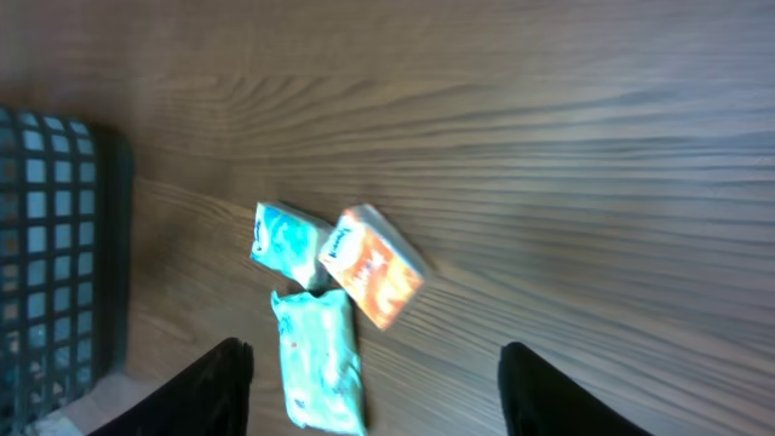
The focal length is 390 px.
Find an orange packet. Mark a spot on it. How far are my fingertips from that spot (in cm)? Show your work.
Where the fingertips would meet: pixel (383, 360), depth: about 9.5 cm
Orange packet: pixel (367, 256), depth: about 27.5 cm
Forward = object depth - fingertip depth = 27.5 - 9.5 = 18.0 cm
Right of the fingertips: about -1.1 cm
Down from the fingertips: about -0.7 cm
Straight-line distance = sqrt(forward^2 + right^2 + down^2) = sqrt(18.0^2 + (-1.1)^2 + (-0.7)^2) = 18.0 cm
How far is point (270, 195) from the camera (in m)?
0.361
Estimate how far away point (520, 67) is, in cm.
24.1
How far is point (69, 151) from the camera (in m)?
0.412
